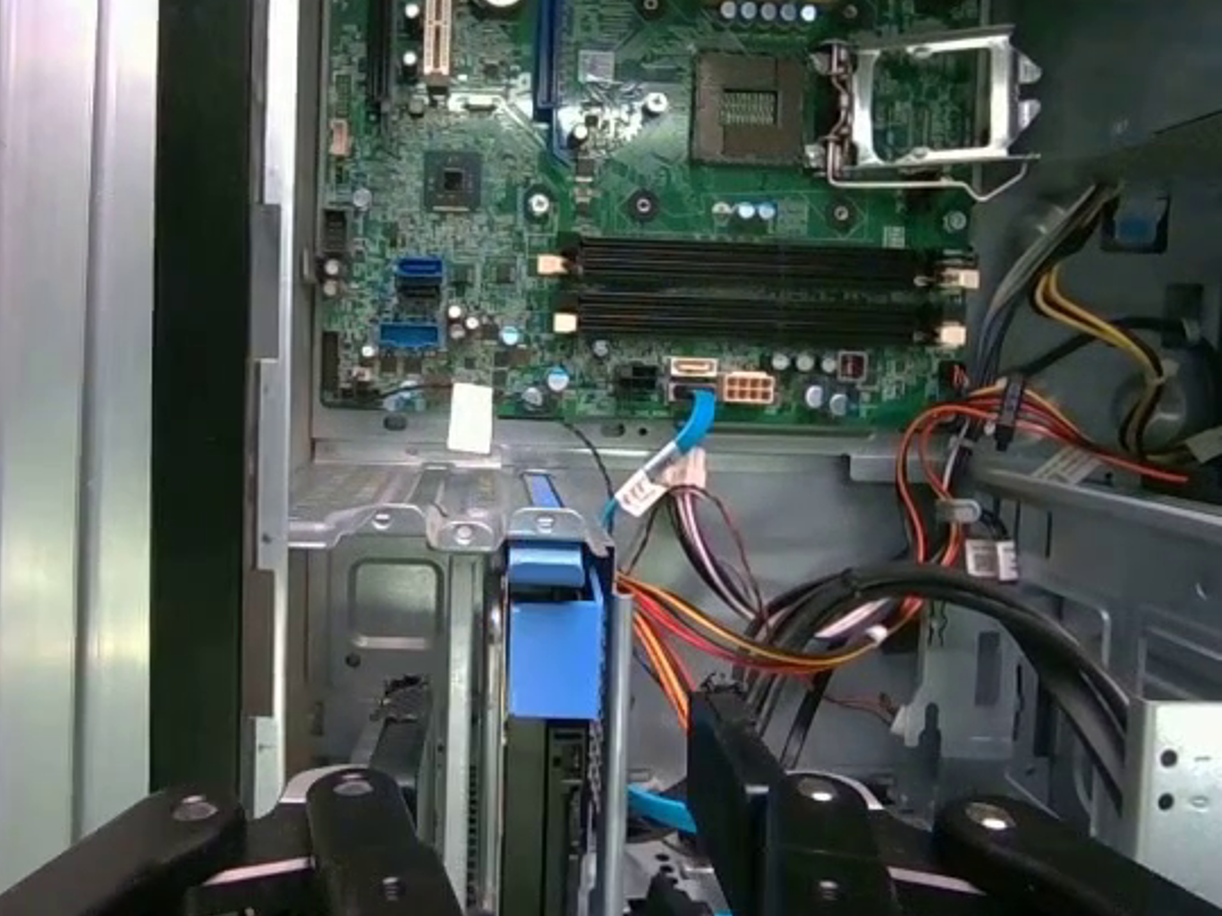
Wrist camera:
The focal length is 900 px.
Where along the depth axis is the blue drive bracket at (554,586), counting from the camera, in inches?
The camera is 7.8 in from the blue drive bracket at (554,586).
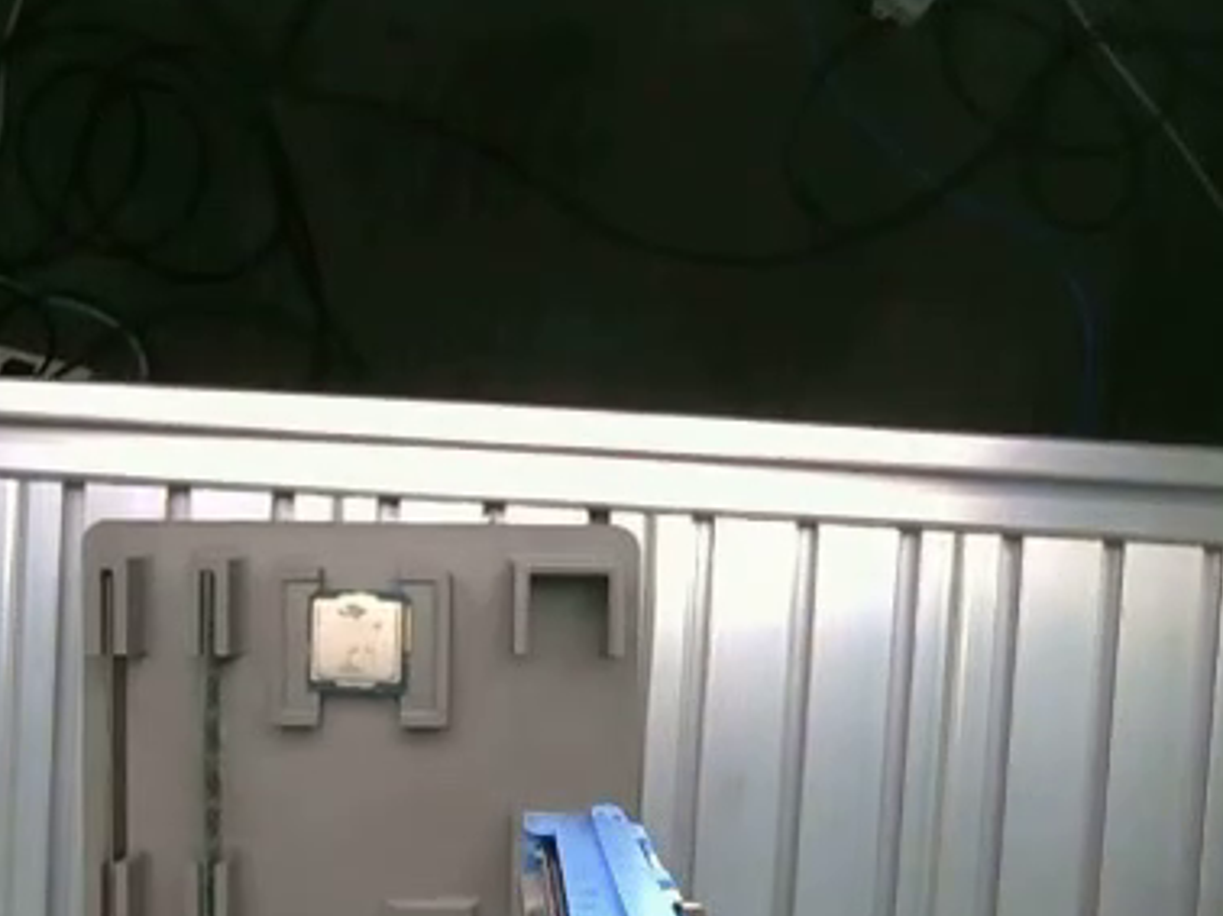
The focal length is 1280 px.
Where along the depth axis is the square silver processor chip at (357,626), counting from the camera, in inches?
The camera is 18.3 in from the square silver processor chip at (357,626).
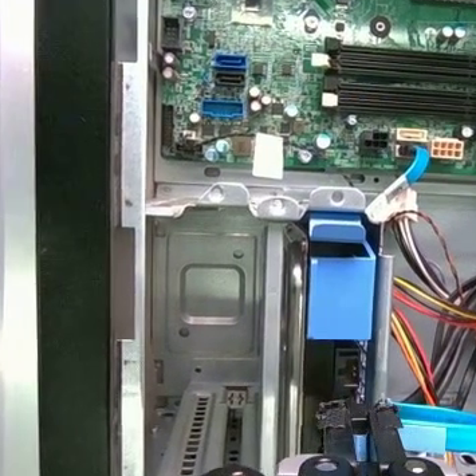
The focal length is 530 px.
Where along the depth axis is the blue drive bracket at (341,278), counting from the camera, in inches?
The camera is 6.6 in from the blue drive bracket at (341,278).
